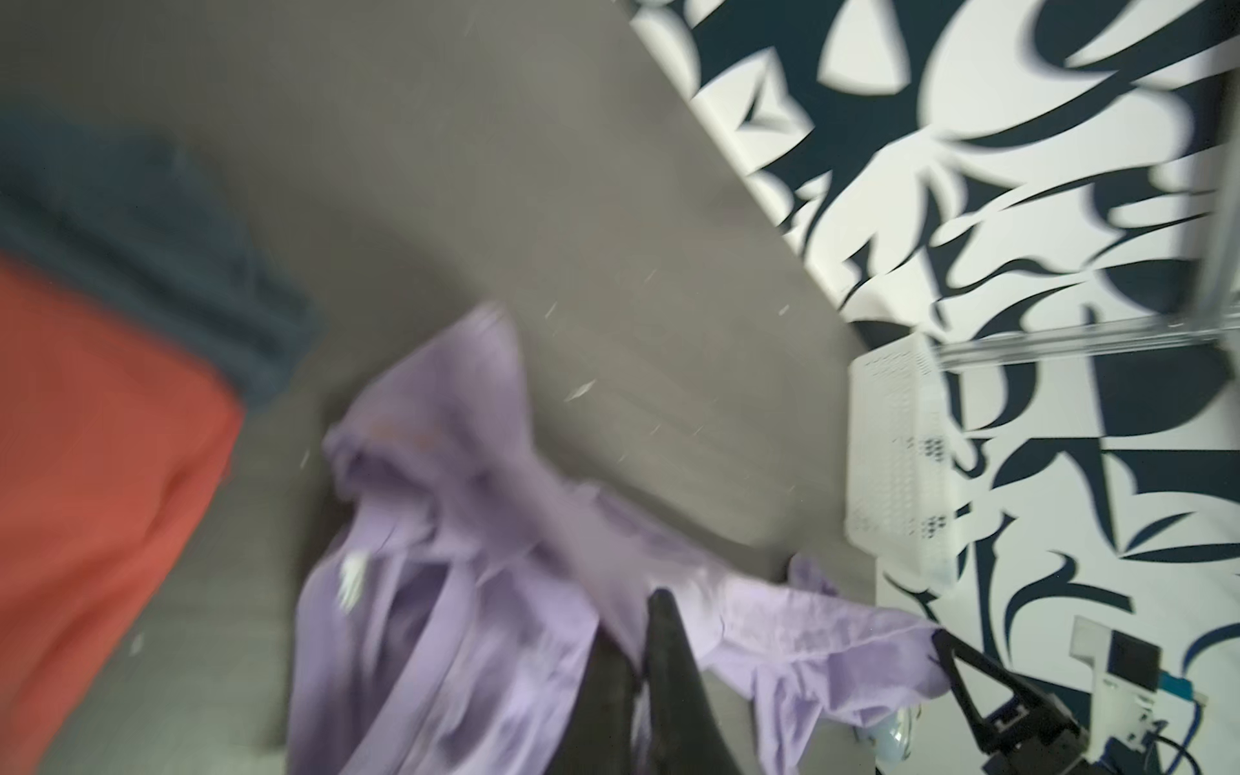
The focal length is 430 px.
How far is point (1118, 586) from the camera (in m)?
0.586
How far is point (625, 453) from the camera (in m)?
0.337
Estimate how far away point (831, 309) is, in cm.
69.7
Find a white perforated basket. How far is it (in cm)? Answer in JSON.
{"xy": [901, 518], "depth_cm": 57.0}
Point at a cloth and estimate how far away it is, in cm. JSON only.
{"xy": [398, 650], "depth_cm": 19.9}
